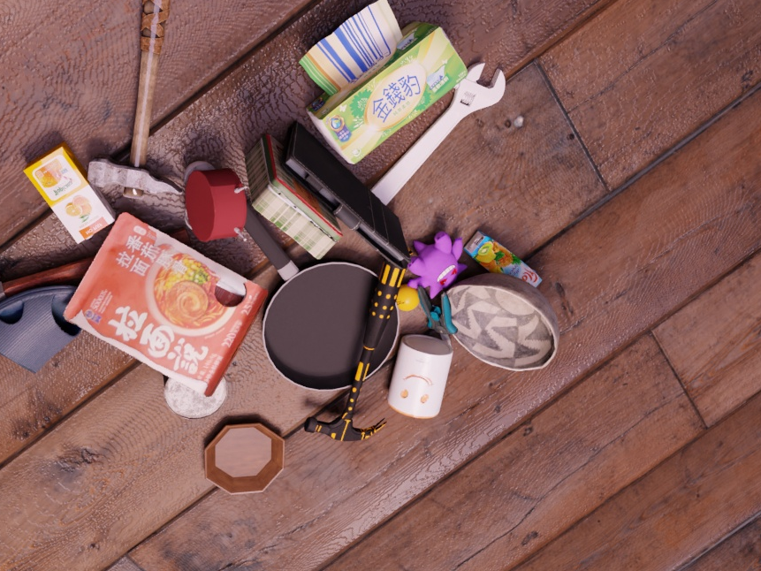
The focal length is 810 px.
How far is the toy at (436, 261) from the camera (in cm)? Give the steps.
Edges: (436, 233), (436, 296)
True size: about 9.2 cm
Size in pixels = 296 - 233 = 63 px
Depth = focal length * true size / size in pixels = 810 * 9.2 / 63 = 118.3 cm
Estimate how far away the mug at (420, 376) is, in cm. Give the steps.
Edges: (428, 335), (410, 416)
True size: about 12.8 cm
Size in pixels = sqrt((428 - 410)^2 + (416 - 335)^2) = 83 px
Depth = focal length * true size / size in pixels = 810 * 12.8 / 83 = 124.9 cm
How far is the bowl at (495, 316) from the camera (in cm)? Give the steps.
Edges: (452, 321), (557, 321)
True size: about 15.6 cm
Size in pixels = 557 - 452 = 105 px
Depth = focal length * true size / size in pixels = 810 * 15.6 / 105 = 120.3 cm
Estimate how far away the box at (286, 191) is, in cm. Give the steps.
Edges: (247, 150), (325, 255)
True size: about 16.6 cm
Size in pixels = sqrt((325 - 247)^2 + (255 - 150)^2) = 131 px
Depth = focal length * true size / size in pixels = 810 * 16.6 / 131 = 102.6 cm
